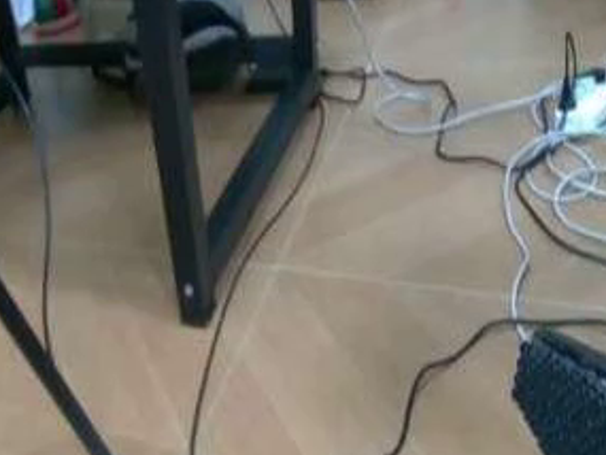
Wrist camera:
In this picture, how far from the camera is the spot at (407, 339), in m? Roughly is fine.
1.14

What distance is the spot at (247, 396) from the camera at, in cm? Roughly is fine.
106

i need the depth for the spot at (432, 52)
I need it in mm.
1960

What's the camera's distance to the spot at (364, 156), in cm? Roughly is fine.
158

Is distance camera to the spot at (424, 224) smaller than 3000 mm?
Yes.

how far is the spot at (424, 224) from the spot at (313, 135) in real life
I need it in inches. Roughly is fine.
16

